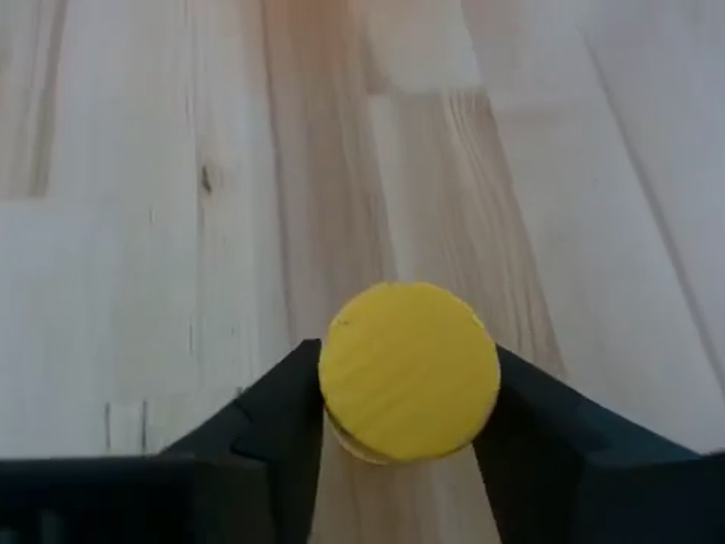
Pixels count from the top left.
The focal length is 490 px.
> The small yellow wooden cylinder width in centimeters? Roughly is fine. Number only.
3
